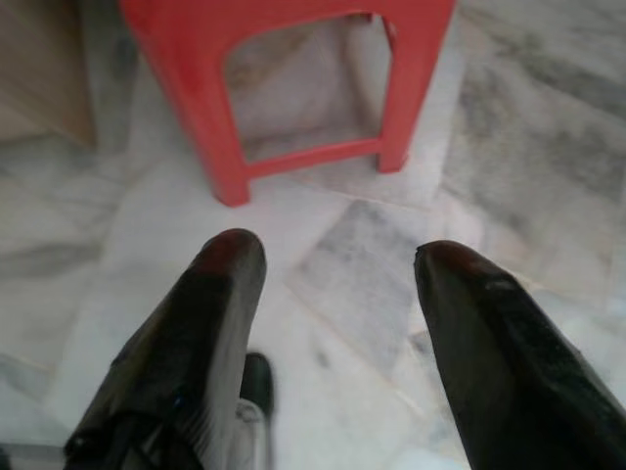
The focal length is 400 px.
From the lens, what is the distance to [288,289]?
66.5 centimetres

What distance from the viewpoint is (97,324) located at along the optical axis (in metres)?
0.669

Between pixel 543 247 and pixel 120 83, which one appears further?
pixel 120 83

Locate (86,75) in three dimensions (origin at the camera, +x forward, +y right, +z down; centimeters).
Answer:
(81.2, -46.3, -32.1)

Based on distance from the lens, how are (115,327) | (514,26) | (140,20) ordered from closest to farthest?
1. (140,20)
2. (115,327)
3. (514,26)

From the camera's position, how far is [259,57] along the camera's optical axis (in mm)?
782

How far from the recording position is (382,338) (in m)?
0.649

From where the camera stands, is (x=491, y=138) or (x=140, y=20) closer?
(x=140, y=20)

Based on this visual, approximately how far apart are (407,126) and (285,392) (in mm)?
449

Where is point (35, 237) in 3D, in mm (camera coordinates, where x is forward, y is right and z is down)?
(741, -517, 11)

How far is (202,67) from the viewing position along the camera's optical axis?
1.087ft

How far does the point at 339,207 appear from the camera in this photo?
2.257 ft

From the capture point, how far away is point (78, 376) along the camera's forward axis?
25.79 inches

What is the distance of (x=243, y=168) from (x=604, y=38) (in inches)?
31.34

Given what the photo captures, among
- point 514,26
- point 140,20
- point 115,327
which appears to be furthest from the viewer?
point 514,26

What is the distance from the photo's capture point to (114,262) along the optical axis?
2.289 ft

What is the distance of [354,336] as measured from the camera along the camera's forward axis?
0.650 metres

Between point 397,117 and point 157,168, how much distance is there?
18.63 inches

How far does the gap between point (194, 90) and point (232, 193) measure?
280 mm

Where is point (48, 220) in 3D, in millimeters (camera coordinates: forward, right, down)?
(751, -500, -21)

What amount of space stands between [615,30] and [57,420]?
1.273 m

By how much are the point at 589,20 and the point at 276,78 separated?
65.5cm

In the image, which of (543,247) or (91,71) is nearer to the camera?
(543,247)
